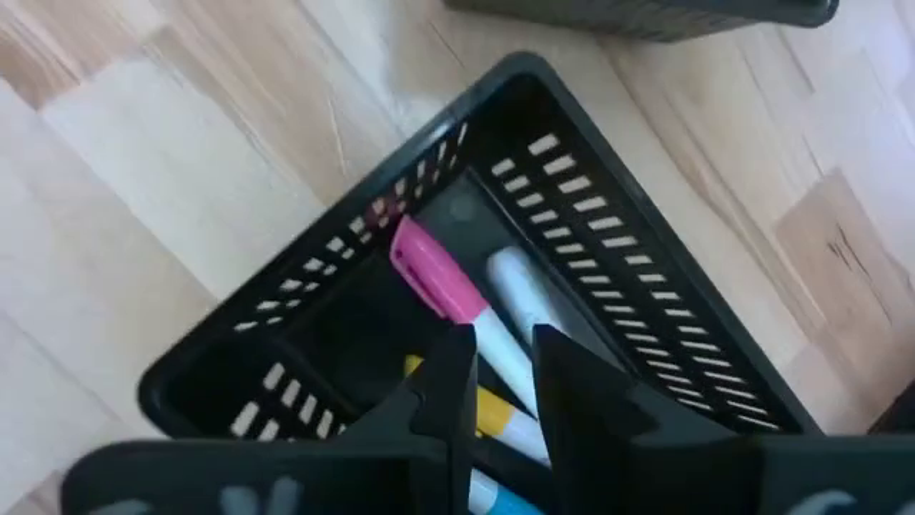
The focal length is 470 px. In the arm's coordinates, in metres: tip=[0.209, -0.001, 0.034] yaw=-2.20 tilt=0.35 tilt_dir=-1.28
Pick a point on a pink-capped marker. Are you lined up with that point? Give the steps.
Pink-capped marker: pixel (458, 309)
Where the gripper would land: (468, 309)
Offset right in the image: about -0.004 m
Offset up in the image: about 0.000 m
Image right, in the arm's axes = (cos(yaw), sin(yaw)) = (cos(-2.20), sin(-2.20)) = (-0.589, -0.808)
Image up, in the arm's axes = (-sin(yaw), cos(yaw)) = (0.808, -0.589)
Move = offset right * image right + offset up * image up = -0.004 * (-0.589, -0.808) + 0.000 * (0.808, -0.589) = (0.002, 0.003) m
New position = tip + move = (0.209, -0.001) + (0.002, 0.003) = (0.211, 0.002) m
Distance to move = sqrt(0.002^2 + 0.003^2) = 0.004 m
Lined up (within 0.02 m)? 0.004 < 0.02, so yes
